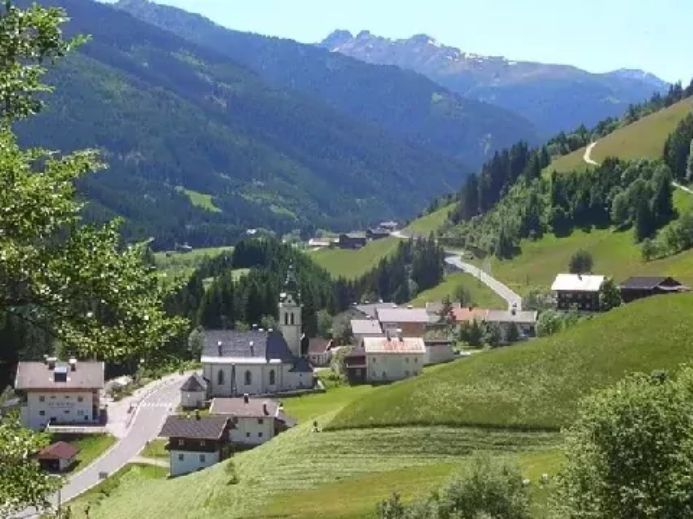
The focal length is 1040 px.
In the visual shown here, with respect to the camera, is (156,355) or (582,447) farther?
(582,447)

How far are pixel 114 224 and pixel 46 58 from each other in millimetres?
4056

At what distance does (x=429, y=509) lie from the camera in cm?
5488

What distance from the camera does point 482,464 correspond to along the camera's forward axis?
177ft

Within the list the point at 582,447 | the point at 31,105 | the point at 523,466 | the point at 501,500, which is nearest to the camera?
the point at 31,105

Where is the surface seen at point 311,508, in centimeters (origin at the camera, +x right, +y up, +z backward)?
(-243, -1722, -7227)

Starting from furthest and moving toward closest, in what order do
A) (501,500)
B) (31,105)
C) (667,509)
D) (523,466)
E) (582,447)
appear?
(523,466)
(501,500)
(582,447)
(667,509)
(31,105)

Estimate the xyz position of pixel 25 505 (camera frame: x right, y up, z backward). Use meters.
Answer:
(-5.93, -4.55, -19.44)

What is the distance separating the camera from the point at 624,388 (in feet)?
150

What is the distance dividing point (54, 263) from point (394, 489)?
5873cm

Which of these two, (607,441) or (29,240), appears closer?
(29,240)

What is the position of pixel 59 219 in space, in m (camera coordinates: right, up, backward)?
(-4.64, 0.64, -17.06)

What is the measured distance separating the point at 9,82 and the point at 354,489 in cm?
6432

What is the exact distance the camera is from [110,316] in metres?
18.2

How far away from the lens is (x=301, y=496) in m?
77.9

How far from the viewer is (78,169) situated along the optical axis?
18389 mm

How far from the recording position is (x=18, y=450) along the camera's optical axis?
17.5 m

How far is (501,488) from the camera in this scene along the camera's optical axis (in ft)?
173

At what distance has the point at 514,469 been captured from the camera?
186 ft

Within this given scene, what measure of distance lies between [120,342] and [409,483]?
59142mm

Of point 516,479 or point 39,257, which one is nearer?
point 39,257

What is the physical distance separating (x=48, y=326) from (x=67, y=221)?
1.87 m

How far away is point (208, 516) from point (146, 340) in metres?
60.1
